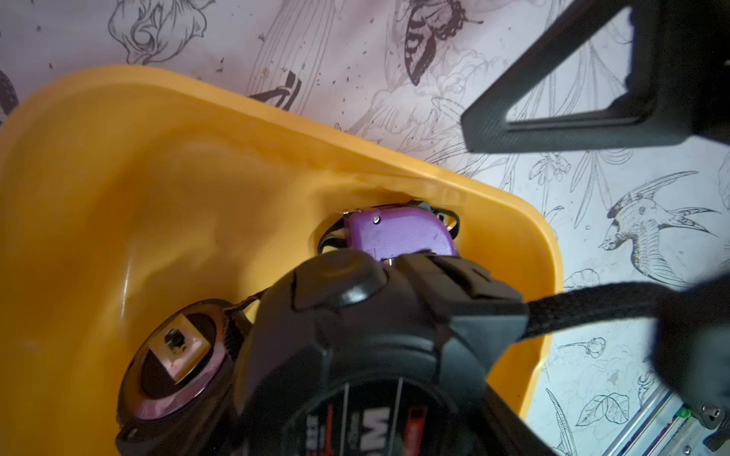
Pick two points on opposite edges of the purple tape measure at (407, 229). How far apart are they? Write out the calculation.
Physical span ≈ 9.1 cm
Edges: (322, 236), (459, 226)
Apparent span = √((459 − 322)² + (236 − 226)²) = 137 px
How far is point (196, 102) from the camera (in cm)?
9.3
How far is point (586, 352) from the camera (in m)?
0.229
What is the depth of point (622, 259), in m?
0.226
